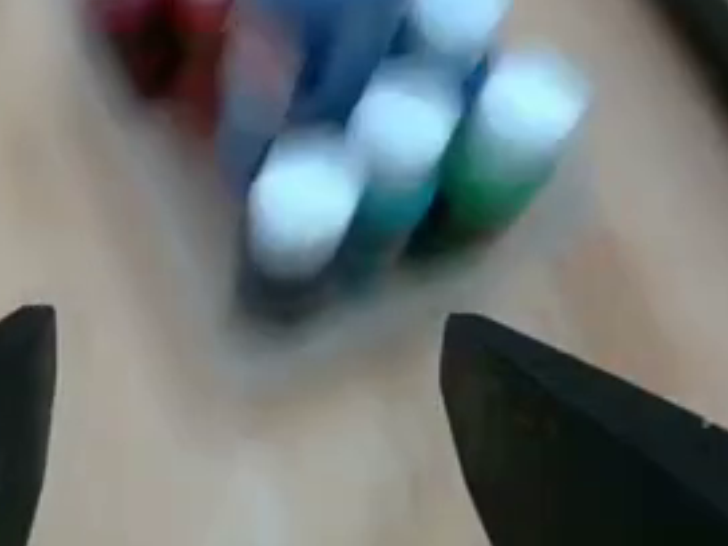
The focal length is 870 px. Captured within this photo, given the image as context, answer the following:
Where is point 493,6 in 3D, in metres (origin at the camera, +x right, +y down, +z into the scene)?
(0.037, -0.077, 0.261)

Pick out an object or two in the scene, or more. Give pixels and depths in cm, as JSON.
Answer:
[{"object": "bottles", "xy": [327, 30], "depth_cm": 22.4}]

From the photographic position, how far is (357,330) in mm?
323

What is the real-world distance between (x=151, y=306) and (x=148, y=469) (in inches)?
2.27

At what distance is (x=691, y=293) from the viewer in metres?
0.356

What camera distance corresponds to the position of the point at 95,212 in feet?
1.046

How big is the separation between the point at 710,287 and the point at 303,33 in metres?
0.205

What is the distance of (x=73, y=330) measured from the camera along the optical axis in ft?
0.985

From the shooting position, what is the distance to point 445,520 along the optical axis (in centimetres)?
30.4

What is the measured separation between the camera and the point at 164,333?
307 mm

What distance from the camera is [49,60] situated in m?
0.341

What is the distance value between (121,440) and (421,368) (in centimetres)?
10.8

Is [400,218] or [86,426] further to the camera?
[86,426]

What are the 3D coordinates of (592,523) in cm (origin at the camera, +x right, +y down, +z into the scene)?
(1.9, 2.1, 8.3)

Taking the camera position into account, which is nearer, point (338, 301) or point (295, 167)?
point (295, 167)

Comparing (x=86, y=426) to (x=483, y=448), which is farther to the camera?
(x=86, y=426)

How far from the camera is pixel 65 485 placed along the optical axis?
281 mm

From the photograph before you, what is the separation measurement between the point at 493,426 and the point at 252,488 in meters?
0.210
